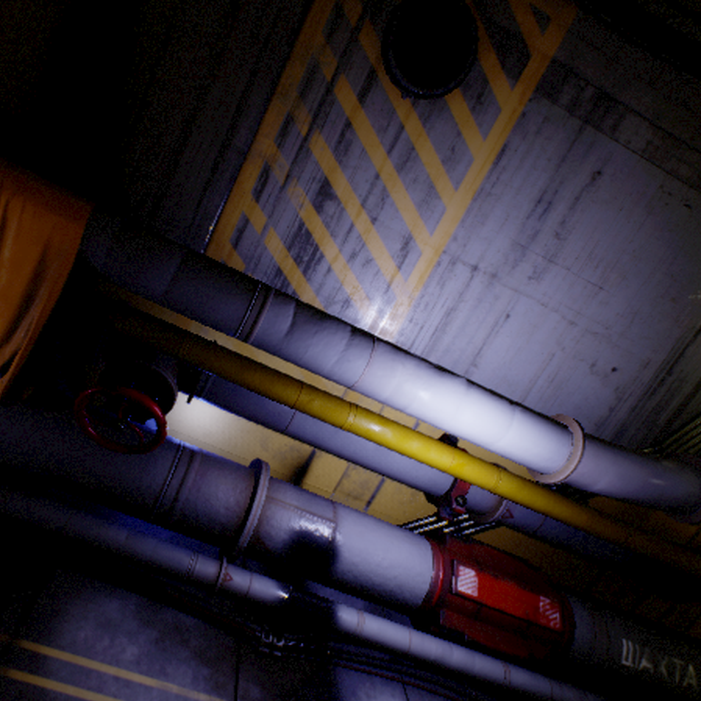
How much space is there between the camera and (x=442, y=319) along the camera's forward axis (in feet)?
17.3

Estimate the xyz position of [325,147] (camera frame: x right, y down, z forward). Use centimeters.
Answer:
(-25, -186, 456)

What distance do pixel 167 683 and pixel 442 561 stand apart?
2686mm

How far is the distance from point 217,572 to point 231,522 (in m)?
0.42

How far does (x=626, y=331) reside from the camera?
5.65 m

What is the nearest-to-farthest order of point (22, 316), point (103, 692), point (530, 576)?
point (103, 692) → point (22, 316) → point (530, 576)

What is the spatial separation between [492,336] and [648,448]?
2.37m

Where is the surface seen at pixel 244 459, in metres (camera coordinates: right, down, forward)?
(-1.19, 1.20, 5.41)

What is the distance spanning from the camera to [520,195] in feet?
16.4

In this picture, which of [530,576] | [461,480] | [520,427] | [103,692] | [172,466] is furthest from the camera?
[530,576]

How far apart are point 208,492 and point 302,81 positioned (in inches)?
144

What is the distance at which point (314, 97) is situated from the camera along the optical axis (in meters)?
4.41

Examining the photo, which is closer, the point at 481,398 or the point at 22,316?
the point at 22,316

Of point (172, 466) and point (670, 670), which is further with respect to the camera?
point (670, 670)

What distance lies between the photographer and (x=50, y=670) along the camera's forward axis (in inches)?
112

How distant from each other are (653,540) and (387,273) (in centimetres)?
364

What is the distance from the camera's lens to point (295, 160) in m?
4.55

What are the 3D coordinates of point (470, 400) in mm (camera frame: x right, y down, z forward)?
(965, 408, 4263)

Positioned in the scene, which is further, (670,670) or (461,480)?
(670,670)

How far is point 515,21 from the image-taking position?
4506 millimetres

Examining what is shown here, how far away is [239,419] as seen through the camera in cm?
526

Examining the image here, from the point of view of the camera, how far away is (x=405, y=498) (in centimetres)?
590

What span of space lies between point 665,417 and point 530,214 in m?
2.91
